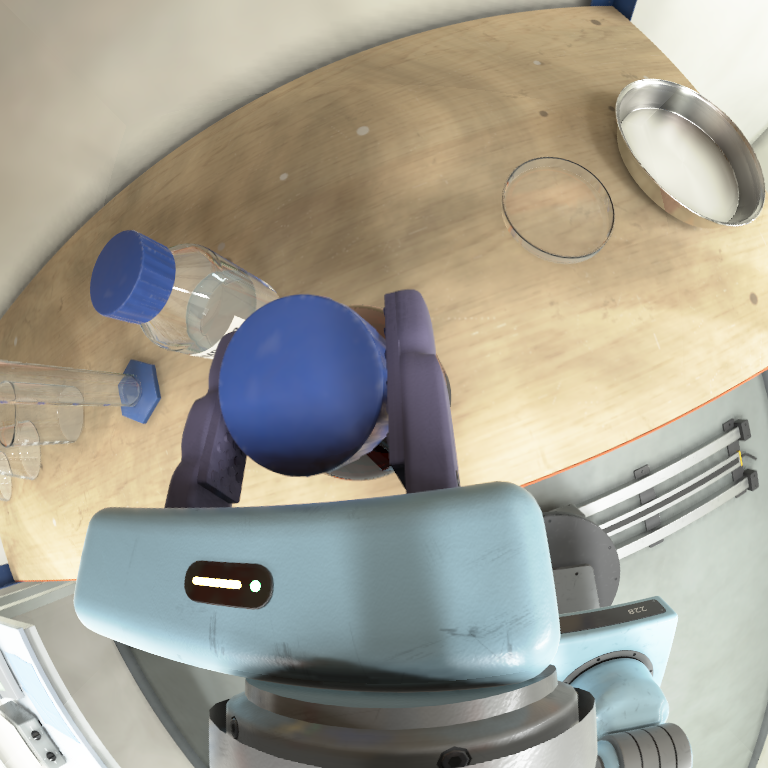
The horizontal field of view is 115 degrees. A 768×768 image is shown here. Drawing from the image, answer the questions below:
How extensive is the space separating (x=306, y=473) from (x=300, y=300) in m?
0.044

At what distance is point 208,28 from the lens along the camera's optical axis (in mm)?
217

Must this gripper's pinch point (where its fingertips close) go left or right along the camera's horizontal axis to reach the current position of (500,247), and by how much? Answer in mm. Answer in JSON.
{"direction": "right", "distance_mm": 84}

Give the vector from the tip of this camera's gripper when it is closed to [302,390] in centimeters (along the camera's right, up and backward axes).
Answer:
(-2.2, -2.4, 2.4)

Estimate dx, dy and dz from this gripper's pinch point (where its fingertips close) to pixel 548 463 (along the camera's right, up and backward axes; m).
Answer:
(0.112, -0.077, -0.127)

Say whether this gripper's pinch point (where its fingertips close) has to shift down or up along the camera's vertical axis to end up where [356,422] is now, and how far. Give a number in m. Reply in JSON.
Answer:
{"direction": "down", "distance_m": 0.031}

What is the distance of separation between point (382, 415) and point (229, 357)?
0.045 m

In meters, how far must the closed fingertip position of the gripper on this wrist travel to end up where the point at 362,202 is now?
0.207

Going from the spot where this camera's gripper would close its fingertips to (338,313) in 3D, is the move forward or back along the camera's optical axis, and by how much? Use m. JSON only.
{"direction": "back", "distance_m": 0.025}

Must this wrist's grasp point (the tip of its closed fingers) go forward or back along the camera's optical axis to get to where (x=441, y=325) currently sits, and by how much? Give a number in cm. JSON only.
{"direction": "forward", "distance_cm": 14.7}

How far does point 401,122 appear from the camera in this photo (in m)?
0.280

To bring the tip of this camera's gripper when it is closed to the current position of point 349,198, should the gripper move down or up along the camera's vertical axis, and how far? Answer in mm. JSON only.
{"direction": "up", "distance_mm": 129}

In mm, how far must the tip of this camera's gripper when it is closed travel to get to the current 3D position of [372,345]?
30

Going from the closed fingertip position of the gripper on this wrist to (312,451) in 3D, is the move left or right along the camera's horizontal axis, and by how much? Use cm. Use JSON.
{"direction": "left", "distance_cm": 1.9}

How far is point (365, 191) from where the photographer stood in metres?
0.282

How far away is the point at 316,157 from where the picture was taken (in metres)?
0.294

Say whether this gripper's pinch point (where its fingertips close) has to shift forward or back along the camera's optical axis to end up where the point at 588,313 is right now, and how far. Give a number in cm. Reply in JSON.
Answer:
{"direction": "forward", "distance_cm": 12.6}

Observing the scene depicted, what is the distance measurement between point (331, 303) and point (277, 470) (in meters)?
0.044

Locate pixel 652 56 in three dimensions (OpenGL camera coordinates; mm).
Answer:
(293, 357, -229)

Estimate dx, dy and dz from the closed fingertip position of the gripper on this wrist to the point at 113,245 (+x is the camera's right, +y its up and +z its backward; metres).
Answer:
(-0.147, 0.052, -0.043)
